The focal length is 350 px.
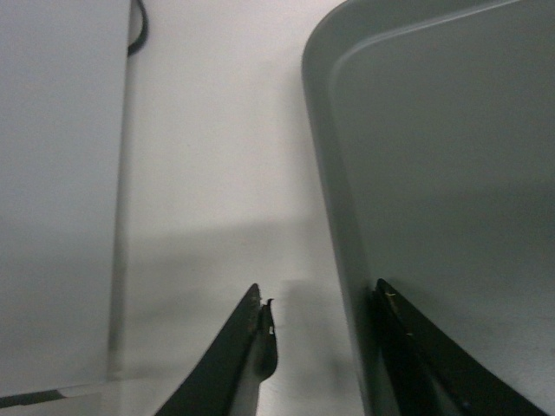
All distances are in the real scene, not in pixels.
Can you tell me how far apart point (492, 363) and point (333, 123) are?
0.091m

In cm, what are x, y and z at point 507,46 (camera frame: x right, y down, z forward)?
(8.3, -6.2, 12.8)

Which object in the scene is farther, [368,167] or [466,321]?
[368,167]

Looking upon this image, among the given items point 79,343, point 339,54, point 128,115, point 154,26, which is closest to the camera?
point 79,343

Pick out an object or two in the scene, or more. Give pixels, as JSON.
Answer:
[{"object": "white boxy machine", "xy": [61, 191]}]

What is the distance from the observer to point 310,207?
0.424 ft

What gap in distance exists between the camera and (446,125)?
0.403 feet

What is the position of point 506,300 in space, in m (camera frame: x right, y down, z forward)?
(0.062, 0.024, 0.095)

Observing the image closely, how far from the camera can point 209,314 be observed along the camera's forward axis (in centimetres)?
12.4

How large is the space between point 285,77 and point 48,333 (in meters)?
0.134

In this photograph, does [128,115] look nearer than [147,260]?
No

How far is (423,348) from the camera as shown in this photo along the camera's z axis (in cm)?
7.2

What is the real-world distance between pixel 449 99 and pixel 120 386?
16.0 cm

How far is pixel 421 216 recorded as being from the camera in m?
0.110

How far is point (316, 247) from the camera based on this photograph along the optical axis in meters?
0.123

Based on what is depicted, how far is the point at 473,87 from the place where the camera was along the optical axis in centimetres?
12.6

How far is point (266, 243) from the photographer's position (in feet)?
0.425

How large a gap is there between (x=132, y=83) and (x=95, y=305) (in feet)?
0.393
